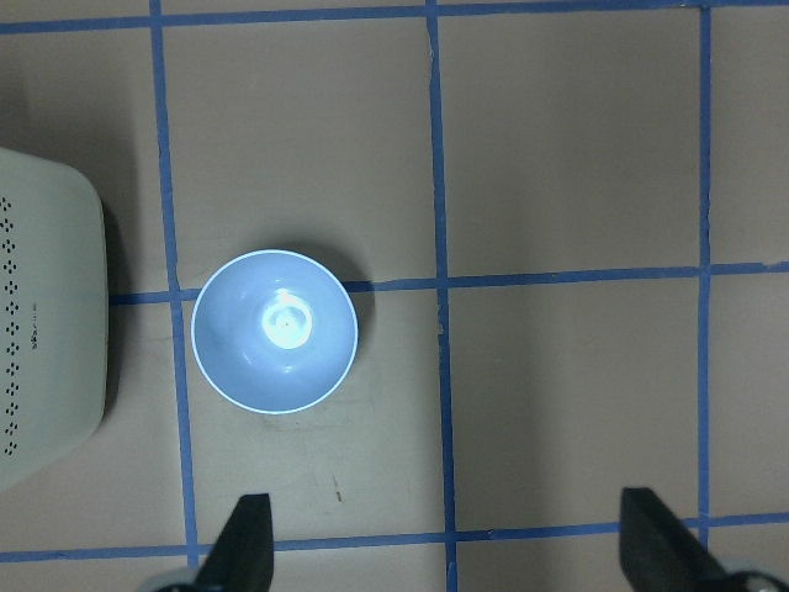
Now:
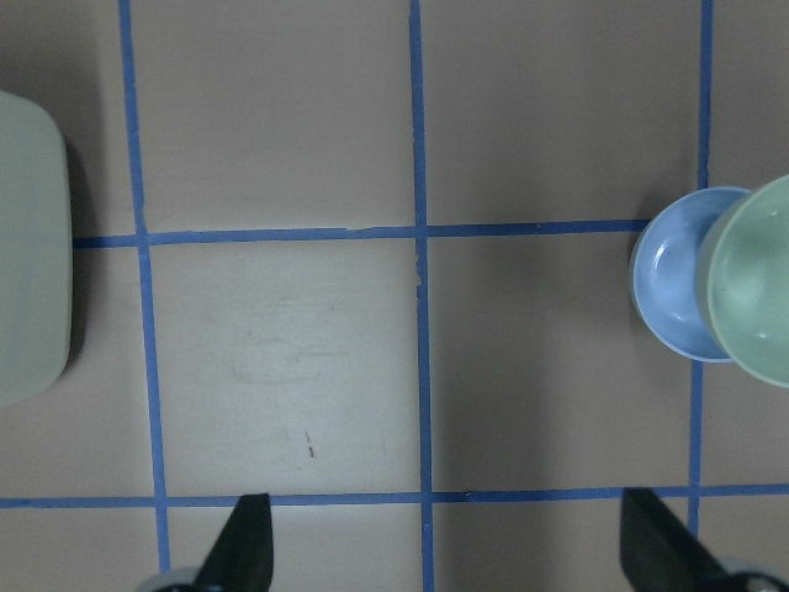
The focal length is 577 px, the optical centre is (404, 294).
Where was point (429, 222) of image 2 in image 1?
[450, 274]
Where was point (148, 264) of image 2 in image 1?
[180, 319]
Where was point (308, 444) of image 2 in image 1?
[336, 489]
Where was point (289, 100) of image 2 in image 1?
[316, 162]
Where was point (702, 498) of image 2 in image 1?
[711, 529]
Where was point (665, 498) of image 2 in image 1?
hidden
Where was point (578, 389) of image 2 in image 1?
[593, 428]
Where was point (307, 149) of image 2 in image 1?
[333, 208]
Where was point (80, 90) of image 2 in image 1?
[116, 155]
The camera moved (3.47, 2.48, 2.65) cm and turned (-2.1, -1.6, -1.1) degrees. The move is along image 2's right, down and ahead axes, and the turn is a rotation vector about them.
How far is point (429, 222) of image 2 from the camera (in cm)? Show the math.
Same point in image 1: (450, 274)
Lens distortion: small
Corrected for the turn = (450, 274) rotated by (2.1, 1.6, 1.1) degrees = (467, 254)
Parallax in x = 467 - 429 = 38 px
Pixels from centre = 467 - 404 = 63 px
Depth = (focal length * move right - pixels from centre * move ahead) / parallax = (577 * 3.47 - 63 * 2.65) / 38 = (2002.19 - 166.95) / 38 = 1835.24 / 38 = 48.3 cm
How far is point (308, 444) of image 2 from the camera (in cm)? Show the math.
Same point in image 1: (336, 489)
Lens distortion: small
Corrected for the turn = (336, 489) rotated by (2.1, 1.6, 1.1) degrees = (350, 464)
Parallax in x = 350 - 308 = 42 px
Pixels from centre = 350 - 404 = -54 px
Depth = (focal length * move right - pixels from centre * move ahead) / parallax = (577 * 3.47 - (-54) * 2.65) / 42 = (2002.19 - (-143.1)) / 42 = 2145.29 / 42 = 51.1 cm
